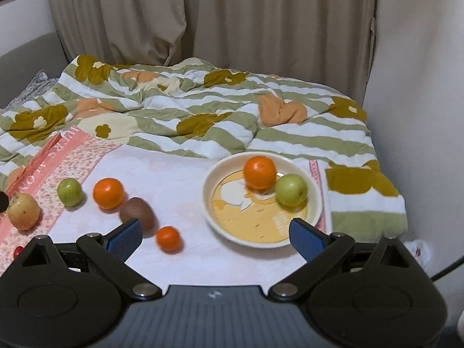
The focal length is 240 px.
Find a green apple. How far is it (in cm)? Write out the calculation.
Position in the image: (291, 190)
Endpoints: (291, 173), (291, 206)
Size in pixels = 206 - 173 = 33 px
Actual size ≈ 5.3 cm
Depth = focal length × actual size / size in pixels = 240 × 5.3 / 33 = 38.5 cm
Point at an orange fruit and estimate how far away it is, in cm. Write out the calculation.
Position in the image: (259, 171)
Endpoints: (259, 155), (259, 189)
Size in pixels = 189 - 155 = 34 px
Actual size ≈ 5.8 cm
Depth = focal length × actual size / size in pixels = 240 × 5.8 / 34 = 40.9 cm
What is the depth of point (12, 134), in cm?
81.4
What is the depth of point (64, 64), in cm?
145.1
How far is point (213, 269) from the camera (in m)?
0.313
